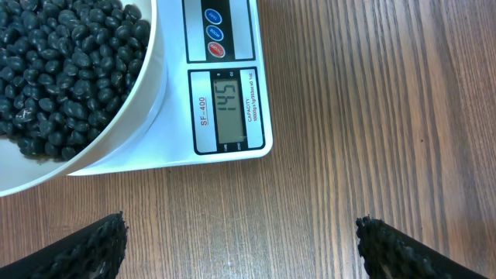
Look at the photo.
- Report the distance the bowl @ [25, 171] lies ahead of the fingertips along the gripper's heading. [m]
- Approximately 0.058 metres.
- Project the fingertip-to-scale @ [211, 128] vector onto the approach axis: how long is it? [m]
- Roughly 0.112 metres.
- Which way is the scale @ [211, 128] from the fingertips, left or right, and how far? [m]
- 0.029 metres to the left, approximately.
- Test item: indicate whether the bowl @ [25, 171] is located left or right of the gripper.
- For the bowl @ [25, 171], it's left.
